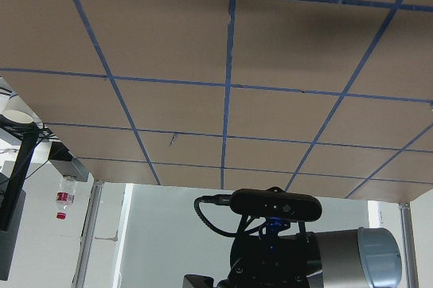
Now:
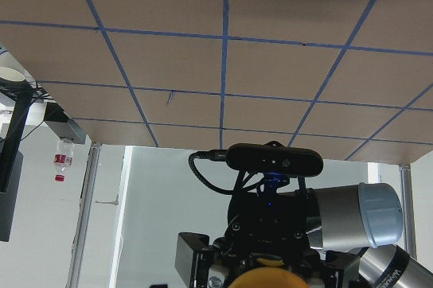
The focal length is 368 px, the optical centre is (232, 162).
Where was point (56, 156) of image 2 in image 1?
[59, 194]
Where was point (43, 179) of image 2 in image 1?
[44, 217]
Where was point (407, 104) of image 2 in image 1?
[404, 146]
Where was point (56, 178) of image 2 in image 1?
[58, 216]
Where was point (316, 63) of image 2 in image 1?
[315, 108]
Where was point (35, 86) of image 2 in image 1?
[42, 126]
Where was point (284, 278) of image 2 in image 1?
moved
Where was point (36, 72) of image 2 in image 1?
[43, 114]
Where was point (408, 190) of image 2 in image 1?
[409, 228]
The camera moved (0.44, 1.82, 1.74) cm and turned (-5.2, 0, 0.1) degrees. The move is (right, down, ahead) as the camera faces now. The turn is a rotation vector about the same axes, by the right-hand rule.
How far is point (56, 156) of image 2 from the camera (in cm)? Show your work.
Match in image 1: (59, 194)
Lens distortion: small
Without the rotation = (59, 194) rotated by (5.2, 0, -0.1) degrees = (60, 161)
Shift in y = 161 - 156 = 5 px, too small to triangulate
Depth ≈ 134.7 cm
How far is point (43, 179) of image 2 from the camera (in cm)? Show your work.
Match in image 1: (44, 217)
Lens distortion: small
Without the rotation = (44, 217) rotated by (5.2, 0, -0.1) degrees = (46, 184)
Shift in y = 184 - 179 = 5 px, too small to triangulate
Depth ≈ 246.9 cm
